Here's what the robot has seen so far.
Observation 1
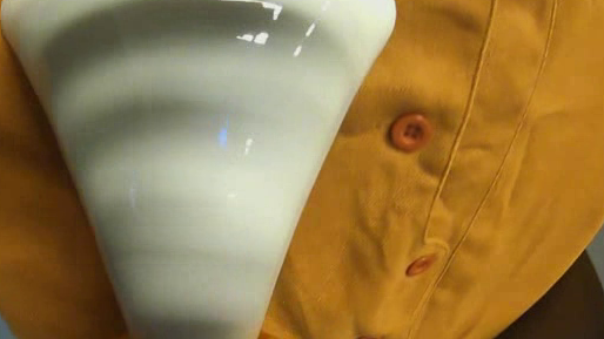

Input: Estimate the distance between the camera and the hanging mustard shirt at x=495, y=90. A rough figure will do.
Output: 13 cm
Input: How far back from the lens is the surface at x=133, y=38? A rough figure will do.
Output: 7 cm
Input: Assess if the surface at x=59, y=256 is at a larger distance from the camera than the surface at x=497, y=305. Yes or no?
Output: No
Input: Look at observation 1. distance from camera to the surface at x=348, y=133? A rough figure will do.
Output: 14 cm
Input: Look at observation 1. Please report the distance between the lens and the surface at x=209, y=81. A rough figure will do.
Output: 8 cm
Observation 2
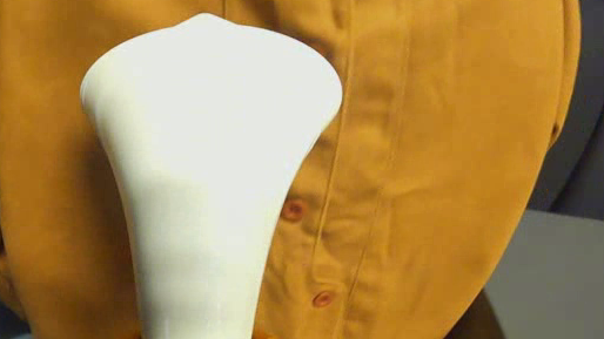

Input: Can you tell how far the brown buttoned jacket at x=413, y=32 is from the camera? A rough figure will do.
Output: 19 cm
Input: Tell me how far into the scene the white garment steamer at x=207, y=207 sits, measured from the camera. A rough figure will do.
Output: 11 cm
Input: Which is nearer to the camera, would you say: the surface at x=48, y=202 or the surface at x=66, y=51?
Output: The surface at x=66, y=51
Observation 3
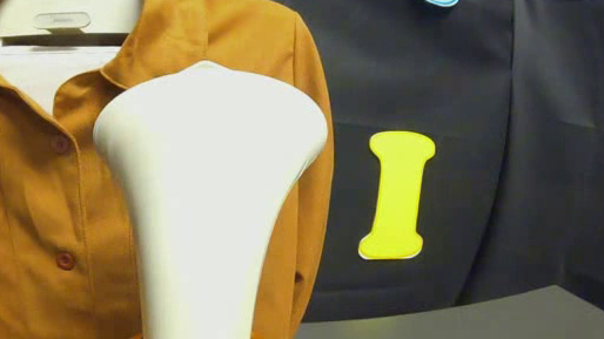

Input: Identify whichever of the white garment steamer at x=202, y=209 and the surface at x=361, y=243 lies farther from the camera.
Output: The surface at x=361, y=243
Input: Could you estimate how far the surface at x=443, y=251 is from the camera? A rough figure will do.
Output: 95 cm
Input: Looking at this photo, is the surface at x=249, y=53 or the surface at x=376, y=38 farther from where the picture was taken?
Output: The surface at x=376, y=38
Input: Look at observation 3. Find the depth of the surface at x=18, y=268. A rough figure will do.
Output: 22 cm
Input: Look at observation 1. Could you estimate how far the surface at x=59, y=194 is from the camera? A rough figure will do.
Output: 11 cm
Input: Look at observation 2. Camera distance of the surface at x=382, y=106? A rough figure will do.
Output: 21 cm
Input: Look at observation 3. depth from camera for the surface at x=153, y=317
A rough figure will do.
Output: 11 cm
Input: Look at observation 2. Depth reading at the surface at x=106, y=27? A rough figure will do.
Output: 17 cm
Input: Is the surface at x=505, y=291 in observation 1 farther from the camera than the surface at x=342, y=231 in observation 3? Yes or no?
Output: No
